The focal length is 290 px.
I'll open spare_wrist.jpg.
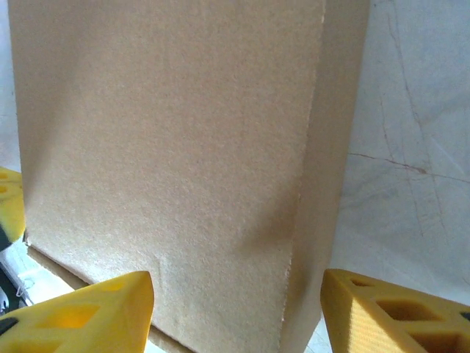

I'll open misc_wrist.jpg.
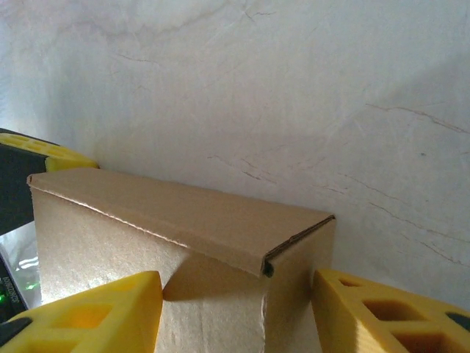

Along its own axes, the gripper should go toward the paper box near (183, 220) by 2 cm left and 2 cm up.
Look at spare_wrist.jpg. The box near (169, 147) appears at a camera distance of 9 cm.
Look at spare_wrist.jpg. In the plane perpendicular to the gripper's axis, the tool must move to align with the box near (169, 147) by 2 cm left and 4 cm up.
